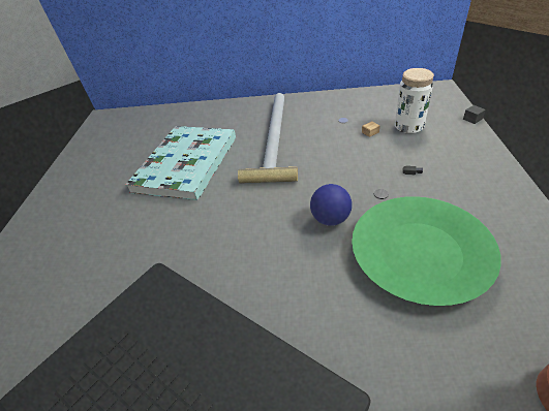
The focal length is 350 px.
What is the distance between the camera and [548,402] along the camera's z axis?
1.102 feet

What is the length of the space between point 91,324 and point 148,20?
2.290 ft

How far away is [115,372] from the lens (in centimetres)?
42.2

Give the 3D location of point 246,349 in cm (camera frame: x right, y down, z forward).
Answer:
(-3.3, 17.5, 42.3)

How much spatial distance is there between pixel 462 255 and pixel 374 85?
597 mm

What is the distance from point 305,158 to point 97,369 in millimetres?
493

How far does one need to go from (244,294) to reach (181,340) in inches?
3.96

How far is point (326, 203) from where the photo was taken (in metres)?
0.53

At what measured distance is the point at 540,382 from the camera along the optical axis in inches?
13.83

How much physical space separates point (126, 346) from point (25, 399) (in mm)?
116

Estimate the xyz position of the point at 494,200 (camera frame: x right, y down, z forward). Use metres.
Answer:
(0.368, -0.007, 0.570)

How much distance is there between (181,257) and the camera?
56.0cm

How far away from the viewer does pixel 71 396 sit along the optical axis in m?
0.41

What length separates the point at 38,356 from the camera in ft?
1.52

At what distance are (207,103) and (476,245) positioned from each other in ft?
2.35

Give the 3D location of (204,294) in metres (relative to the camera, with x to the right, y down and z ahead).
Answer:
(-0.096, 0.124, 0.489)

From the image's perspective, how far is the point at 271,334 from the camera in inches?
17.07

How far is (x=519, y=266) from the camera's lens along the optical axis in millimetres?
472
